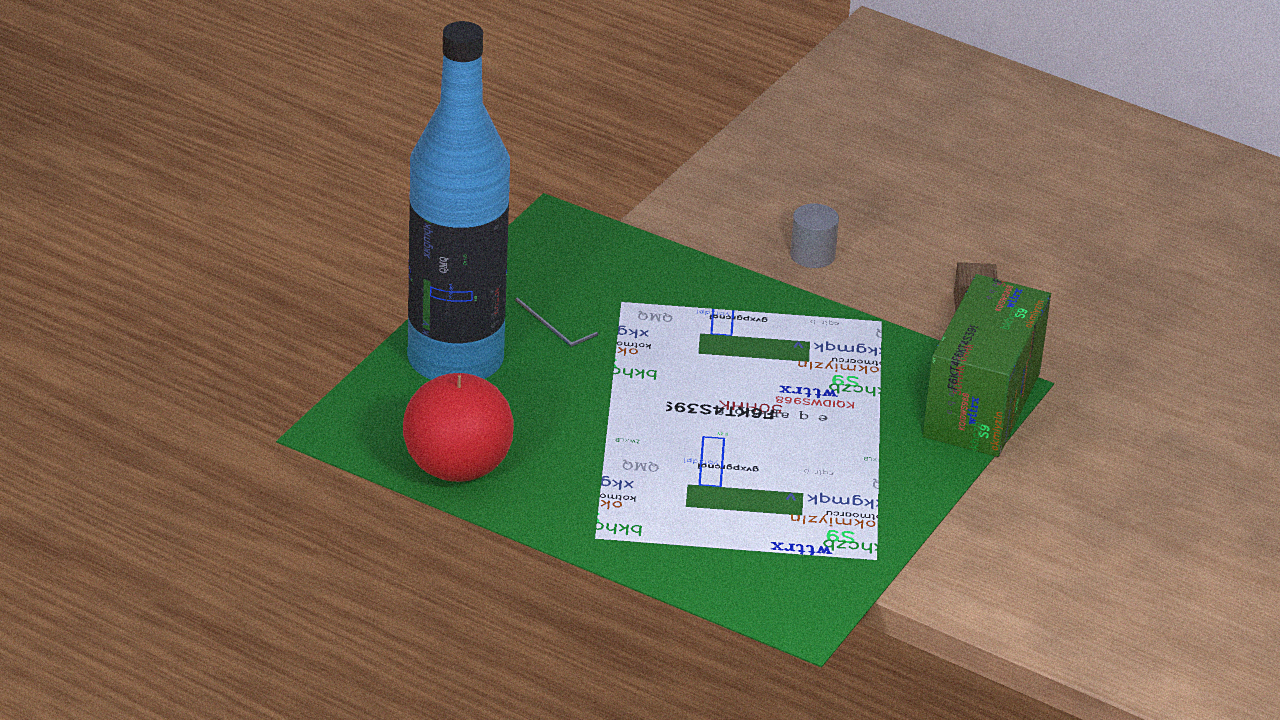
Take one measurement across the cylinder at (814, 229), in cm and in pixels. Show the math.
Actual size ~ 5.2 cm
Edges: (811, 267), (817, 204)
Apparent size = sqrt((817 - 811)**2 + (267 - 204)**2) = 63 px
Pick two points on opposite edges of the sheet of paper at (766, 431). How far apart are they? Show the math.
Actual size ~ 20.9 cm
Edges: (608, 420), (878, 440)
Apparent size = sqrt((878 - 608)**2 + (440 - 420)**2) = 271 px
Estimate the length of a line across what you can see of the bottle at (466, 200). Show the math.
Actual size ~ 7.4 cm
Edges: (410, 199), (508, 201)
Apparent size = sqrt((508 - 410)**2 + (201 - 199)**2) = 98 px
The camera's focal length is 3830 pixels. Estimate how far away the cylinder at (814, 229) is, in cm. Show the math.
Distance = focal length * actual size / apparent size = 3830 * 5.2 / 63 = 316.1 cm
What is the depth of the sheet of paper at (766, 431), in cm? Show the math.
Distance = focal length * actual size / apparent size = 3830 * 20.9 / 271 = 295.4 cm
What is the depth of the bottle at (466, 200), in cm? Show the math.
Distance = focal length * actual size / apparent size = 3830 * 7.4 / 98 = 289.2 cm
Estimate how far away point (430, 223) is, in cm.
290.6
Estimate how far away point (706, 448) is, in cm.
294.3
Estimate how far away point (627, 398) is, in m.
2.988
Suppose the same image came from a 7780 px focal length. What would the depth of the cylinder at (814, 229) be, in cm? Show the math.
Distance = focal length * actual size / apparent size = 7780 * 5.2 / 63 = 642.2 cm
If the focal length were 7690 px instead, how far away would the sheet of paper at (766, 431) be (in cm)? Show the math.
Distance = focal length * actual size / apparent size = 7690 * 20.9 / 271 = 593.1 cm
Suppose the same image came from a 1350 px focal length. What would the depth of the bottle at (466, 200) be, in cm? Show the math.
Distance = focal length * actual size / apparent size = 1350 * 7.4 / 98 = 101.9 cm
